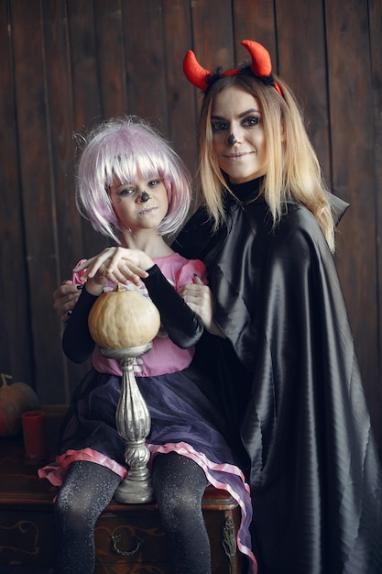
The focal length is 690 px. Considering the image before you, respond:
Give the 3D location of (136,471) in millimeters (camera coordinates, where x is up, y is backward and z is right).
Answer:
(-409, -1520, -122)

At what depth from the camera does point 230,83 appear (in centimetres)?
171

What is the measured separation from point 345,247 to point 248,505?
1.16 meters

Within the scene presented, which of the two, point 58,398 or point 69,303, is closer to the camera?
point 69,303

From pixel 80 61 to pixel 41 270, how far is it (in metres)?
0.79

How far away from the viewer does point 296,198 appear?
1.72 m

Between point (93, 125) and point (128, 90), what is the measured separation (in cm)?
18

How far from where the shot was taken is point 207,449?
1571 millimetres

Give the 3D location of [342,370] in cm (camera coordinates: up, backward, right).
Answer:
(-20, -161, 35)

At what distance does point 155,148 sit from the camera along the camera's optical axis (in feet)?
5.51

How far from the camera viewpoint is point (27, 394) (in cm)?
213

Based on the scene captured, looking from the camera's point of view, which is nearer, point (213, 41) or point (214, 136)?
point (214, 136)

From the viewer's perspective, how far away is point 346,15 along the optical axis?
2346 mm

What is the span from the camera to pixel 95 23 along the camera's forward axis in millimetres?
2480

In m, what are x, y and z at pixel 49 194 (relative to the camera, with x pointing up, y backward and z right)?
(0.35, -2.62, -0.54)

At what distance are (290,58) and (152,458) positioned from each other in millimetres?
1493

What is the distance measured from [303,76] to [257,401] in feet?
4.25

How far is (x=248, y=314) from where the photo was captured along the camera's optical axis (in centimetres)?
165

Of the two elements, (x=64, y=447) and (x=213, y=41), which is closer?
(x=64, y=447)

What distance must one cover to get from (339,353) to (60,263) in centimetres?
137

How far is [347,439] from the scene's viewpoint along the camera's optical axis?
5.19 ft
